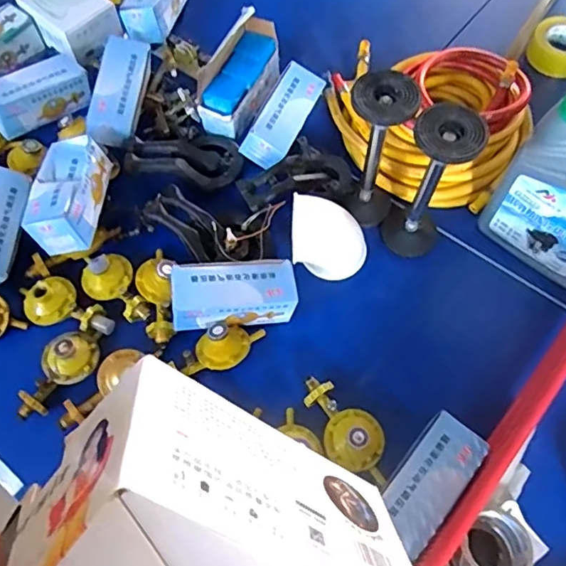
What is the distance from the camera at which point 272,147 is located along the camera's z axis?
3.236 feet

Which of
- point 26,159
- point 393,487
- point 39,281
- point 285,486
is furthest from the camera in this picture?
point 26,159

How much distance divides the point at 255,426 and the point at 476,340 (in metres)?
0.662

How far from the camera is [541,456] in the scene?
781 millimetres

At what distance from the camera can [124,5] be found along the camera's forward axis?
1132 millimetres

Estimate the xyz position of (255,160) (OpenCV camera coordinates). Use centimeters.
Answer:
(-5.1, -22.6, 100.7)

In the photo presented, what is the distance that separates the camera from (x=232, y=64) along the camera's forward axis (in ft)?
3.423

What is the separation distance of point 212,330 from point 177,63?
0.637 metres

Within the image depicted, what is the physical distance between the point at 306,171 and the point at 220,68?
0.846 ft

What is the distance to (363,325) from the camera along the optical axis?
2.952 feet

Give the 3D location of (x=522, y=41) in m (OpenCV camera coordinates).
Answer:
(0.510, -0.513, 1.170)

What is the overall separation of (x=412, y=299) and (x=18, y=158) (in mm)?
759

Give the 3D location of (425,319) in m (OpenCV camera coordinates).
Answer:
(0.237, 0.061, 0.910)

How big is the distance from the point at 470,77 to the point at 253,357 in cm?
67.1

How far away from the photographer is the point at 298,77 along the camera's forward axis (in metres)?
1.028

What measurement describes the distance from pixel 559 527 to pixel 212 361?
53.1cm

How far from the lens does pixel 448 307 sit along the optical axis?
91.9 cm

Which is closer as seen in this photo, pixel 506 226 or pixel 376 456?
pixel 376 456

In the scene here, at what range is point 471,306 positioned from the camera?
3.015ft

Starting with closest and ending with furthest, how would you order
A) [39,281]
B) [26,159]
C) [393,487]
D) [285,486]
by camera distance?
1. [285,486]
2. [393,487]
3. [39,281]
4. [26,159]

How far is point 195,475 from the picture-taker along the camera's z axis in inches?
9.16

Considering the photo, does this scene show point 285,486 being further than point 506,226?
No

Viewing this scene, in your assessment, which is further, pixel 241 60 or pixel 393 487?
pixel 241 60
